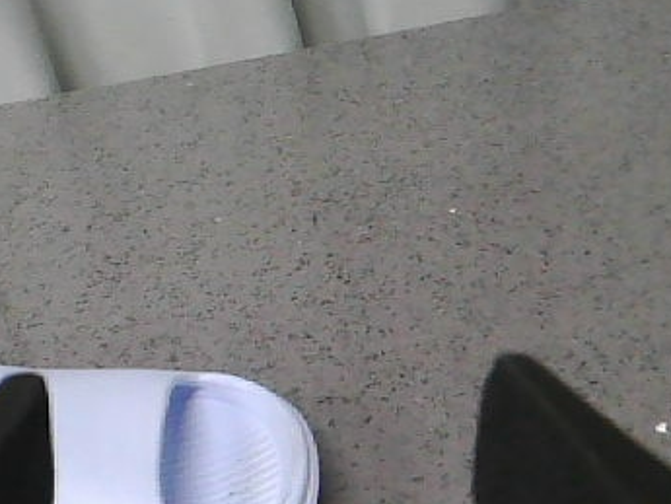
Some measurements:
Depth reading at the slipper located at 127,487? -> The depth is 0.297 meters.
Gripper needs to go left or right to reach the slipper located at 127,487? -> It's left for the slipper located at 127,487.
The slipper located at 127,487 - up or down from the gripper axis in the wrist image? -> Down.
